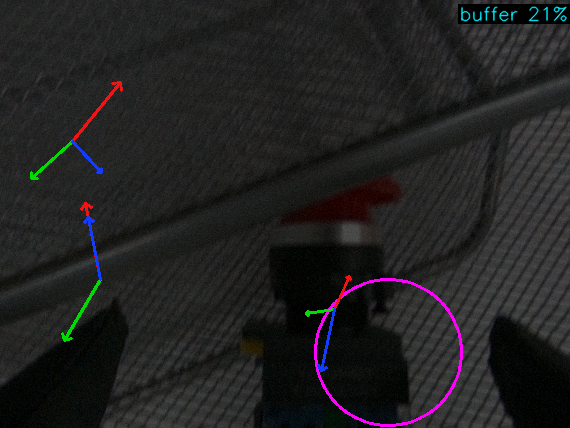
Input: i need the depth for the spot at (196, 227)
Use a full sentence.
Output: From where the picture was taken, the spot at (196, 227) is about 10.2 cm away.
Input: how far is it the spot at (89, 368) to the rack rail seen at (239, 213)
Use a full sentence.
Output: The straight-line distance between the spot at (89, 368) and the rack rail seen at (239, 213) is 4.5 cm.
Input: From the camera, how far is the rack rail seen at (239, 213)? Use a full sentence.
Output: The camera is separated from the rack rail seen at (239, 213) by 10.2 cm.
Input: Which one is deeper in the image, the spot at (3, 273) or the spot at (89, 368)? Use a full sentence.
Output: Looking at the spot at (89, 368) and the spot at (3, 273), the one further back is the spot at (3, 273).
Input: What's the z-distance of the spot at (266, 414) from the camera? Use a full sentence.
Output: From the lens, the spot at (266, 414) is about 9.3 cm away.
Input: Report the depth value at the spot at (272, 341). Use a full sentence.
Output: The z-distance from the camera to the spot at (272, 341) is 9.6 cm.
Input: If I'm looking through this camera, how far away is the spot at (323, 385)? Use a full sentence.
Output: The distance from the camera to the spot at (323, 385) comes out to 9.4 cm.
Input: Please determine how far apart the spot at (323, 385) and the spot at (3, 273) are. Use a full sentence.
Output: As the crow flies, the spot at (323, 385) to the spot at (3, 273) is 8.4 cm.
